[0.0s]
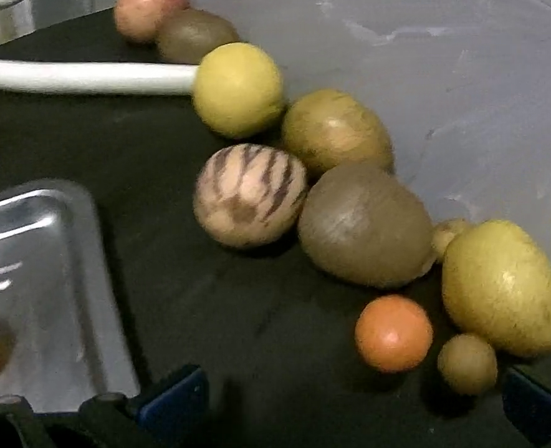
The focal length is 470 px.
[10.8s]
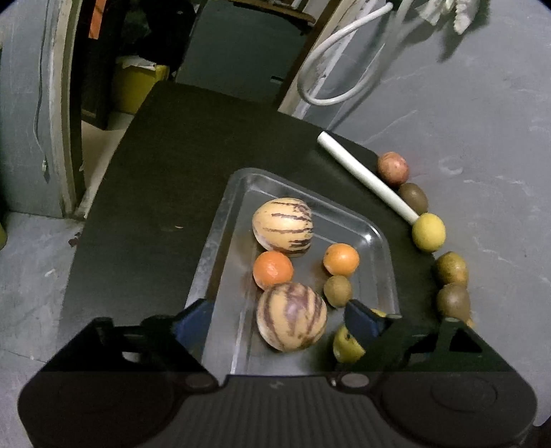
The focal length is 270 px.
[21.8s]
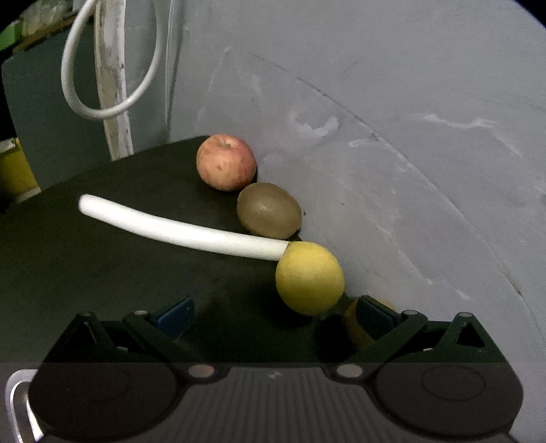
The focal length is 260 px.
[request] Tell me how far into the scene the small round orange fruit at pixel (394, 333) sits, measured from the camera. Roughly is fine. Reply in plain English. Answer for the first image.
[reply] The z-distance from the camera to the small round orange fruit at pixel (394, 333) is 7 inches.
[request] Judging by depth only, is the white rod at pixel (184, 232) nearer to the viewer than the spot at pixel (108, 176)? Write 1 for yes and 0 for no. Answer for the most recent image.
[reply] 1
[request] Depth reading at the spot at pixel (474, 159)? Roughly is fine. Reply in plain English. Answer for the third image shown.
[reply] The camera's distance to the spot at pixel (474, 159) comes out to 4 inches.
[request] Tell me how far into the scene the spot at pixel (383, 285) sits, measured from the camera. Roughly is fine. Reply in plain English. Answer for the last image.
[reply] As far as I can tell, the spot at pixel (383, 285) is 8 inches from the camera.
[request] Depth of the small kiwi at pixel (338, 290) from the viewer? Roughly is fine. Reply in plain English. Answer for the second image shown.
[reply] Along the camera's viewing axis, the small kiwi at pixel (338, 290) is 9 inches out.
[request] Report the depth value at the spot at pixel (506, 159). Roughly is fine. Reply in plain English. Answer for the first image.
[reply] The depth of the spot at pixel (506, 159) is 8 inches.
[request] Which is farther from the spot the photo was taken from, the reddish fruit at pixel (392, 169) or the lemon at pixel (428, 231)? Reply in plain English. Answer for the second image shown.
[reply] Out of the reddish fruit at pixel (392, 169) and the lemon at pixel (428, 231), the one further from the camera is the reddish fruit.
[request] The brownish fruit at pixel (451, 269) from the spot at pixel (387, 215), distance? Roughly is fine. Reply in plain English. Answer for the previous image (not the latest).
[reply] Taking depth into account, the brownish fruit at pixel (451, 269) and the spot at pixel (387, 215) are 5 inches apart.
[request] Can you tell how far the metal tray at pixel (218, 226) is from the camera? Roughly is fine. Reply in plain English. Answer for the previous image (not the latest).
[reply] From where the picture was taken, the metal tray at pixel (218, 226) is about 9 inches away.
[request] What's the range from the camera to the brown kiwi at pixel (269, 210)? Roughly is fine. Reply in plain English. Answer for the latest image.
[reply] As far as I can tell, the brown kiwi at pixel (269, 210) is 9 inches from the camera.
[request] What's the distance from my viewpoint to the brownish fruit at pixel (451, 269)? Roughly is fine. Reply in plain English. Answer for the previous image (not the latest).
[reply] The brownish fruit at pixel (451, 269) has a depth from the camera of 12 inches.
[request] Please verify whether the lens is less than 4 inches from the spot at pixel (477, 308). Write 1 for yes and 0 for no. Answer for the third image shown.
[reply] 0
